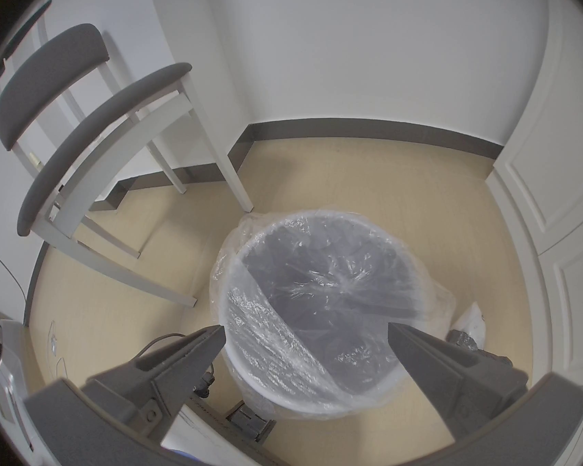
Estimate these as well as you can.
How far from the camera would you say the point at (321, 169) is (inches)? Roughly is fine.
Approx. 25 inches.
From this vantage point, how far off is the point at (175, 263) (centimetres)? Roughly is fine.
Approx. 53 centimetres.
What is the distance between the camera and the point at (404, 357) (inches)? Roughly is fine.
Approx. 3 inches.
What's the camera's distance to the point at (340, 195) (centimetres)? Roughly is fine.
Approx. 56 centimetres.
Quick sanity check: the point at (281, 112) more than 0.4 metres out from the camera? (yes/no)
Yes.
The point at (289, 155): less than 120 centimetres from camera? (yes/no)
Yes.
